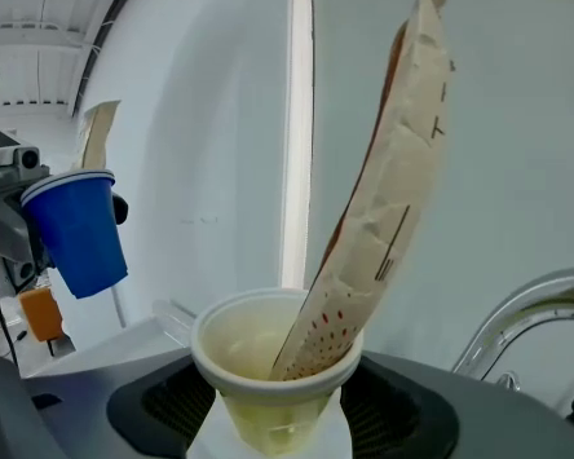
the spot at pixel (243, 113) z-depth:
10 inches
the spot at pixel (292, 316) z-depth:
3 inches
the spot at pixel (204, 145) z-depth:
11 inches
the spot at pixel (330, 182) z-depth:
13 inches
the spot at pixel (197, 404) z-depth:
2 inches
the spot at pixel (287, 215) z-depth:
14 inches
